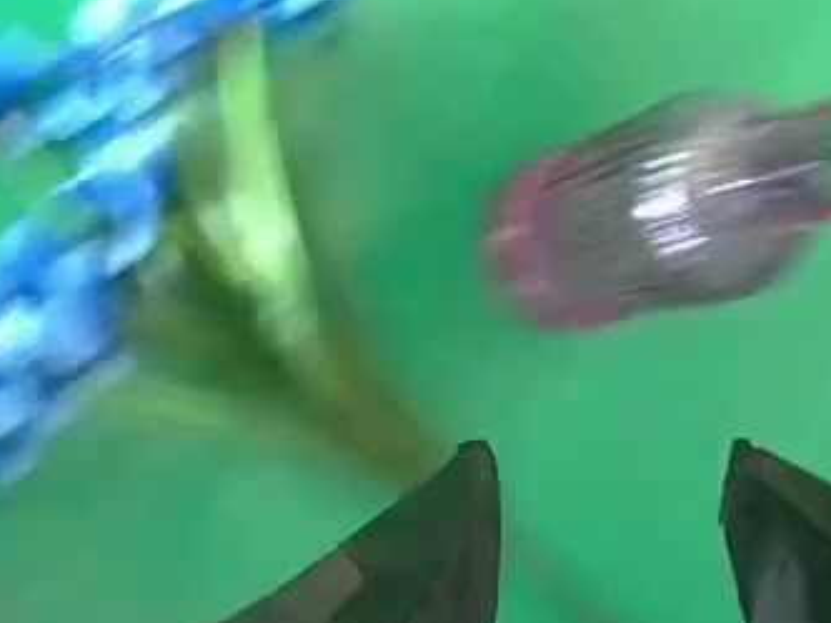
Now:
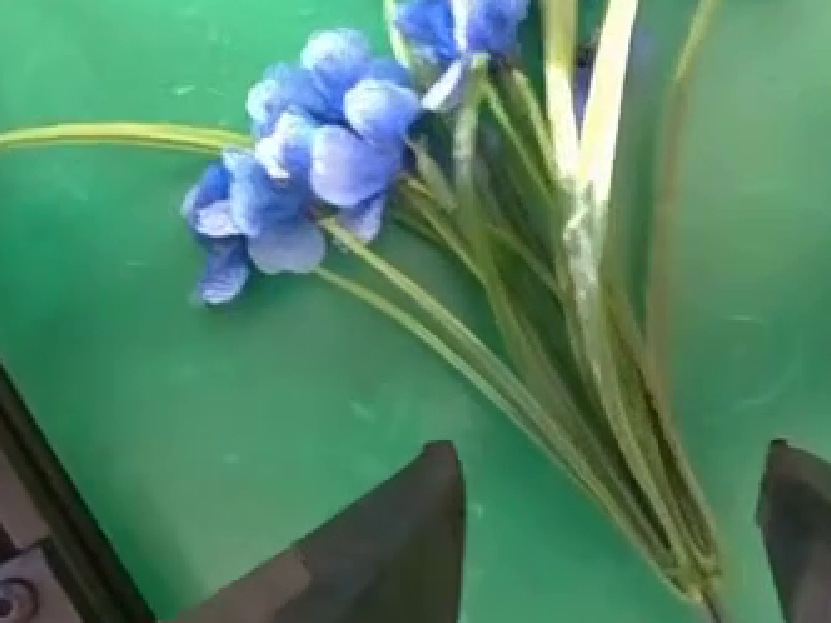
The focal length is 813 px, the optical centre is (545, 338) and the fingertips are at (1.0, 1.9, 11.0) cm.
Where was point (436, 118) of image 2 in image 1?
[135, 268]
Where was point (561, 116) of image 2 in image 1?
[244, 228]
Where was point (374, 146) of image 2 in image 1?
[92, 314]
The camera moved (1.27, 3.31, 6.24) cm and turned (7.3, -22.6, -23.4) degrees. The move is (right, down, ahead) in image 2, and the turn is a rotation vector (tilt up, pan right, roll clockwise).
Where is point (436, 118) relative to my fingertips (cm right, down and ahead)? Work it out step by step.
Match in image 1: (135, 268)
Lens distortion: small
Without the rotation = (135, 268) rotated by (-7.3, 22.6, 23.4) degrees = (514, 293)
Shift in y = 293 - 118 = 175 px
Pixels from centre = 293 - 338 = -45 px
Depth = (focal length · move down - pixels from centre · move ahead) / shift = (813 · 3.31 - (-45) · 6.24) / 175 = (2691.03 - (-280.8)) / 175 = 2971.83 / 175 = 17.0 cm
Right of the camera = (x - centre x) · depth / focal length = (436 - 545) · 17.0 / 813 = -2.3 cm
Down from the camera = (y - centre y) · depth / focal length = (118 - 338) · 17.0 / 813 = -4.6 cm
Offset = (right, down, depth) - fingertips = (-2.3, -4.6, 17.0) - (1.0, 1.9, 11.0) = (-3.3, -6.5, 6.0) cm
Between the fingers? no
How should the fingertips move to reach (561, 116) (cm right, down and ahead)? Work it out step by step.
Match in image 1: (244, 228)
Lens distortion: small
Without the rotation = (244, 228) rotated by (-7.3, 22.6, 23.4) degrees = (614, 294)
Shift in y = 294 - 116 = 178 px
Pixels from centre = 294 - 338 = -44 px
Depth = (focal length · move down - pixels from centre · move ahead) / shift = (813 · 3.31 - (-44) · 6.24) / 178 = (2691.03 - (-274.56)) / 178 = 2965.59 / 178 = 16.7 cm
Right of the camera = (x - centre x) · depth / focal length = (561 - 545) · 16.7 / 813 = 0.3 cm
Down from the camera = (y - centre y) · depth / focal length = (116 - 338) · 16.7 / 813 = -4.6 cm
Offset = (right, down, depth) - fingertips = (0.3, -4.6, 16.7) - (1.0, 1.9, 11.0) = (-0.7, -6.5, 5.7) cm
Between the fingers? no
